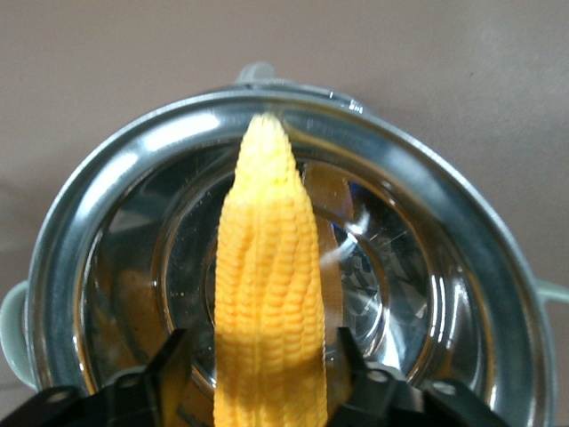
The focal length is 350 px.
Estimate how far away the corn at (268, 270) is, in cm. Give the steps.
True size ≈ 4.4 cm
Endpoints: (216, 270), (318, 270)
Apparent size = 318 - 216 = 102 px
Distance = focal length · true size / apparent size = 350 · 4.4 / 102 = 15.1 cm
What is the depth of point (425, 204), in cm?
13.9
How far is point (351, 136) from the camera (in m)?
0.133
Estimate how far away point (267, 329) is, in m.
0.143
